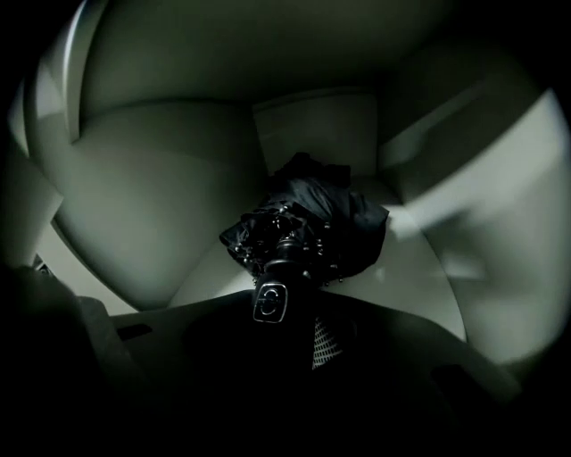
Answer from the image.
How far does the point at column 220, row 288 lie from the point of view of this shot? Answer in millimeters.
125 mm

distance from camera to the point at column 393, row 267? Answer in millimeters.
105 mm

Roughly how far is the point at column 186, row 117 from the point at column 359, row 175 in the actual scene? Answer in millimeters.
364 mm

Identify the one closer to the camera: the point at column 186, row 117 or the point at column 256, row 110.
the point at column 186, row 117

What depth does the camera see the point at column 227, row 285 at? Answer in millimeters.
127 mm

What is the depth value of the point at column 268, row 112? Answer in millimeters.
263 mm

